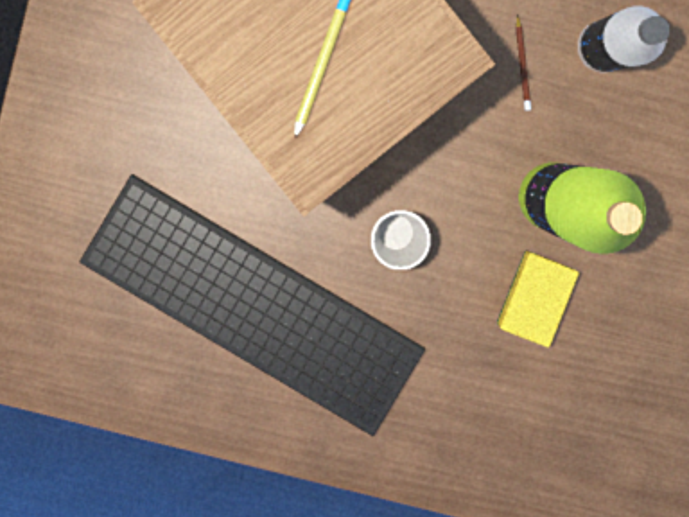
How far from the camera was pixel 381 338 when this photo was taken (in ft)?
4.083

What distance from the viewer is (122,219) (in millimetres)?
1222

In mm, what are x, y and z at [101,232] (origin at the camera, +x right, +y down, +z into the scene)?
(-307, -33, 1226)

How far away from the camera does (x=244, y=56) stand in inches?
36.31

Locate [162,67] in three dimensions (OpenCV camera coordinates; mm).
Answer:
(-232, -242, 1214)

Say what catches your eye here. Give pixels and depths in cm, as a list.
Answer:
- pen (322,63): 91.3 cm
- keyboard (252,304): 123.7 cm
- sponge (537,298): 122.3 cm

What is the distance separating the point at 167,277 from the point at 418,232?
321mm

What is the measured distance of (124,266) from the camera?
1.232m

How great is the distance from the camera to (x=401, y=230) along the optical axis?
124.0 centimetres

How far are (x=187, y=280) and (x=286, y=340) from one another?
5.71 inches

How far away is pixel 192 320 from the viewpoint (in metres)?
1.239

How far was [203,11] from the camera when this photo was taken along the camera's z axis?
0.916 meters

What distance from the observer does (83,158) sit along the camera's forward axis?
1.228 meters
